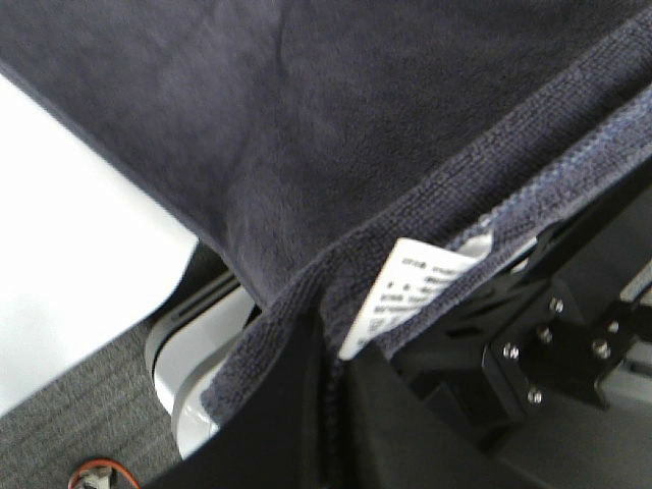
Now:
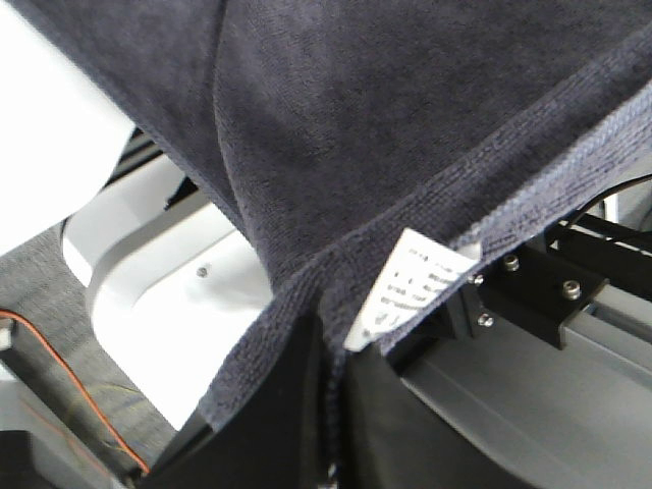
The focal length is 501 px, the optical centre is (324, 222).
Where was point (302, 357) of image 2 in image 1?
on the gripper
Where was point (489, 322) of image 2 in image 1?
[538, 397]
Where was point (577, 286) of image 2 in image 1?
[604, 344]
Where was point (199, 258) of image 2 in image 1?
hidden
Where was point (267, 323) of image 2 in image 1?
moved
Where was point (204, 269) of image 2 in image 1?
hidden
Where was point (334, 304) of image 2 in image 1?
moved
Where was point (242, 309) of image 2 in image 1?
hidden
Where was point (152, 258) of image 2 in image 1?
hidden
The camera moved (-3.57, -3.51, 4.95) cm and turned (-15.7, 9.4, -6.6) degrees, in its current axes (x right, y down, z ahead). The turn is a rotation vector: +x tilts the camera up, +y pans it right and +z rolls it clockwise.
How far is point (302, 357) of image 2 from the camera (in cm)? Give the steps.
Match in image 1: it moves with the camera, so can't triangulate
Depth by eye ≈ 9.5 cm
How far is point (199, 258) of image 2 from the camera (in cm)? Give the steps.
Match in image 1: hidden, so can't triangulate
Depth by eye ≈ 47.9 cm
